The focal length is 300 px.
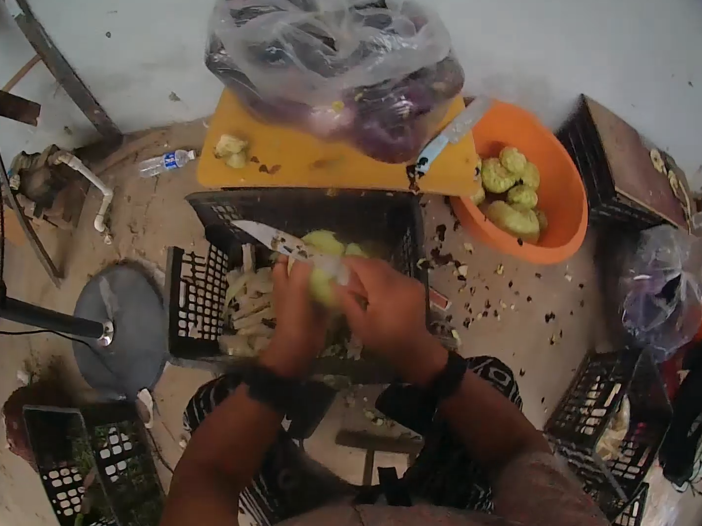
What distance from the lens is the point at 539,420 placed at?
0.714 meters

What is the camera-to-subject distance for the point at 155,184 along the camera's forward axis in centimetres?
83.4

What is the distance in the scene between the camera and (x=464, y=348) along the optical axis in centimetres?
76.9

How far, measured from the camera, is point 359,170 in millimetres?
549

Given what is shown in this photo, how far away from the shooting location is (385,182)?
55.1 centimetres

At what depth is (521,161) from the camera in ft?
2.592

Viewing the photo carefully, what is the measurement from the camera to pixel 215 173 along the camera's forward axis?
0.549m

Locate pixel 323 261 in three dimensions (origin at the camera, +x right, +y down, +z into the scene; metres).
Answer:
(-0.026, -0.002, 0.291)

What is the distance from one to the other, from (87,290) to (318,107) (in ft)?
2.838

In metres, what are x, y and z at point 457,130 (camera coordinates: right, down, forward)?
(0.239, -0.296, 0.601)

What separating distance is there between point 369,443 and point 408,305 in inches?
20.78

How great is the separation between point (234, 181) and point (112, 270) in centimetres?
57.7

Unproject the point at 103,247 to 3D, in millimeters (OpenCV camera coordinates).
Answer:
(-836, -57, 771)

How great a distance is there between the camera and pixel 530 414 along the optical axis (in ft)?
2.369

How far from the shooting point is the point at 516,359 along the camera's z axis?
0.761 m
